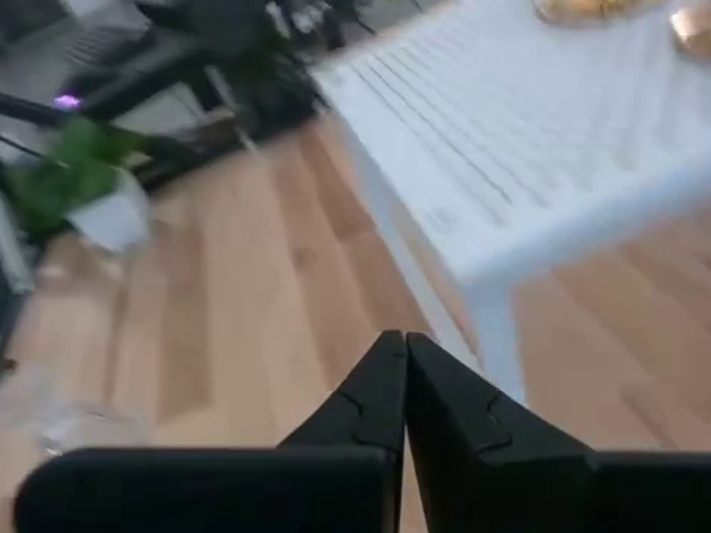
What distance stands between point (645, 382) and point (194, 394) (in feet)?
1.00

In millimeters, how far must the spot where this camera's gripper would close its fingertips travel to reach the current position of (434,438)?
33

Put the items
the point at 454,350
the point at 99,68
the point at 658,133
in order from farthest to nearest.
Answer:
the point at 99,68 > the point at 454,350 > the point at 658,133

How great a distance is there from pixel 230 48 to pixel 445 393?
1.978ft

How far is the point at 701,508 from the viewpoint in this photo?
36 mm

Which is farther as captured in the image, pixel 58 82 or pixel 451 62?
pixel 58 82

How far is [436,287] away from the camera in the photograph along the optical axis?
1.187ft

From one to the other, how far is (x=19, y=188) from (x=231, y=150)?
0.26 m

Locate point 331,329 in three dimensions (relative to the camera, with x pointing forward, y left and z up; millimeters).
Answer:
(371, 19, -48)

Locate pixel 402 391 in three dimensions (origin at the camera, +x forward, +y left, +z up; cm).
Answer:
(7.5, -0.7, -1.9)

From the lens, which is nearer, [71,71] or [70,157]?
[70,157]

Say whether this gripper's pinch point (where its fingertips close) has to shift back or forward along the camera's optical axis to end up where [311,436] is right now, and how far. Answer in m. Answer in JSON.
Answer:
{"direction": "back", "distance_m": 0.049}

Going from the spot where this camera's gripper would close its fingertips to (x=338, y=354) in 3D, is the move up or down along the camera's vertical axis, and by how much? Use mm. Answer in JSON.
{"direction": "down", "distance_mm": 45}

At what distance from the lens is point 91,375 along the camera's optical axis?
432 millimetres

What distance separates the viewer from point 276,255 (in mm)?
464

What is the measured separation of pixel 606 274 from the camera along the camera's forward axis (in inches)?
12.62

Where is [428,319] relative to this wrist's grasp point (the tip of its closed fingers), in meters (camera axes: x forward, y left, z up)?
(0.236, -0.041, -0.018)

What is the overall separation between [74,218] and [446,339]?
0.43 m

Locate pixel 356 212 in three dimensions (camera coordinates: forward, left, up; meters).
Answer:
(0.470, -0.001, 0.052)

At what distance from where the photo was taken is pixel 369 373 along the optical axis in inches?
3.19

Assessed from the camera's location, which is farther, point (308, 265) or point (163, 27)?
point (163, 27)

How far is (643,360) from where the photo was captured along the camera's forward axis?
270mm

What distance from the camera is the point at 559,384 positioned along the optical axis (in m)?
0.28

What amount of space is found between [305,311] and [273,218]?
155 mm

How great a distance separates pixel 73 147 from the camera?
50.4 cm

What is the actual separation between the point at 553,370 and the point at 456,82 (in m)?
0.17

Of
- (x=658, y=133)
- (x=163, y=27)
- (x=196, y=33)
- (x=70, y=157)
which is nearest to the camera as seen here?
(x=658, y=133)
